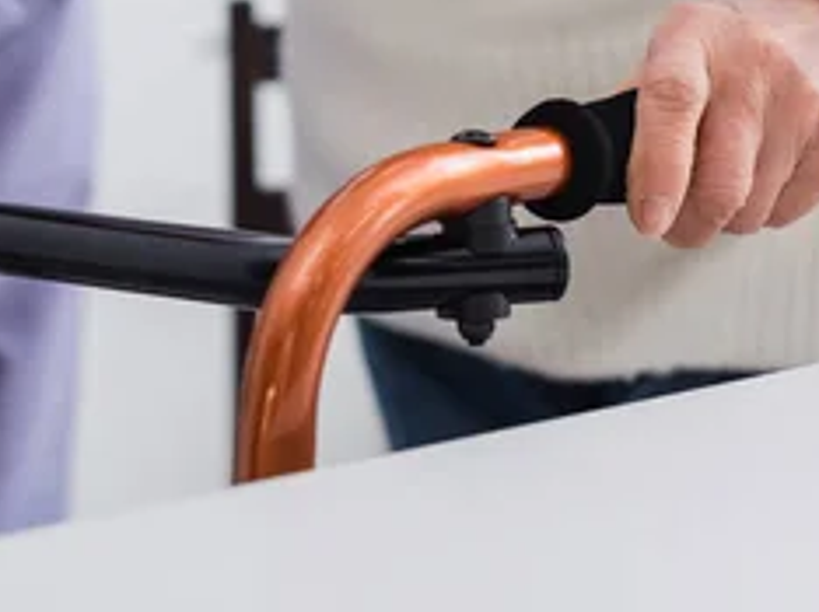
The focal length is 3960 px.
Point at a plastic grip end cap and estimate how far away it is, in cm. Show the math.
Location: (582, 159)
Endpoints: (575, 103), (586, 211)
Size in the image = √((586 − 575)² + (211 − 103)²) = 109 px
True size ≈ 3.6 cm
Depth = focal length × true size ÷ size in the image = 3960 × 3.6 ÷ 109 = 130.8 cm
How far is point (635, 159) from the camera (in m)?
1.321
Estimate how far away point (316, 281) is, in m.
1.246
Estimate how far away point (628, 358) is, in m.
1.681
